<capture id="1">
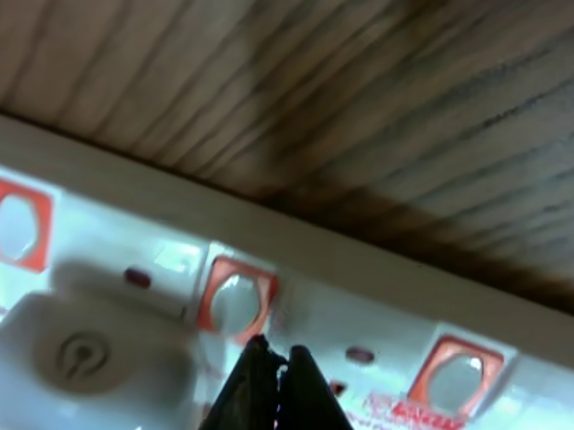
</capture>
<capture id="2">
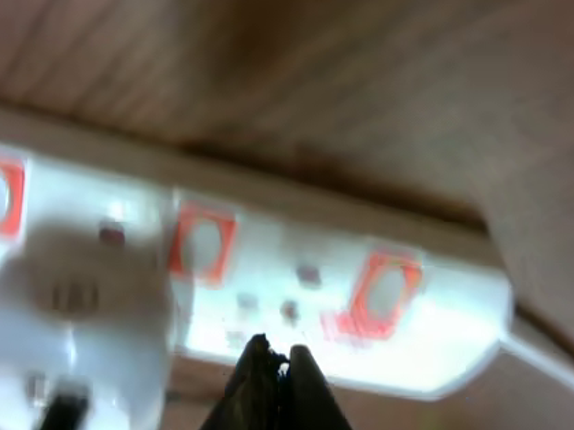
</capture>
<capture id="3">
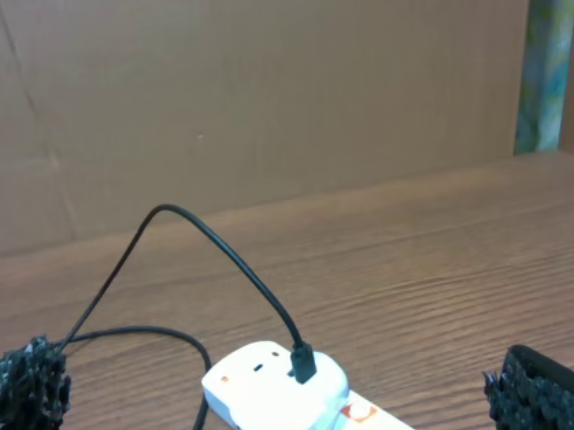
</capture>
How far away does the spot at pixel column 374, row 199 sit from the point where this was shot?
Approximately 60.1cm.
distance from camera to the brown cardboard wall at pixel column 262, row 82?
Approximately 56.9cm.
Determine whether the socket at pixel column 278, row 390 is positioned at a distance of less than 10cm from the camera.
Nope.
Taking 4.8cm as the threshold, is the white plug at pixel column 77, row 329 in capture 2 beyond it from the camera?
Yep.
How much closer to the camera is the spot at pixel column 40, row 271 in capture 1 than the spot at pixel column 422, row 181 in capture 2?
2.3cm.
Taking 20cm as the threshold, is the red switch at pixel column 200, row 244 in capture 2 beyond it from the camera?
Nope.
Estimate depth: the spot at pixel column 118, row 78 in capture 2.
Approximately 11.2cm.
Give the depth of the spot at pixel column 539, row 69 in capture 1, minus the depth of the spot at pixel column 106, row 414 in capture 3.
-25.9cm.
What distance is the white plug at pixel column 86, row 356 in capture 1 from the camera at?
Approximately 10.0cm.
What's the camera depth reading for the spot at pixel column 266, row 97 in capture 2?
Approximately 11.4cm.
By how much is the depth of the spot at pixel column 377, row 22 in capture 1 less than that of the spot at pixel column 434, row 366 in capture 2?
7.4cm.
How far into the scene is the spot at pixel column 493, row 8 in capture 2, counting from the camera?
Approximately 9.8cm.
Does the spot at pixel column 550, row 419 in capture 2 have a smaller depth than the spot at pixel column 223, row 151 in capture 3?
Yep.
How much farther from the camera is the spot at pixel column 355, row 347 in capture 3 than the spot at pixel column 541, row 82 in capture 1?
28.2cm.
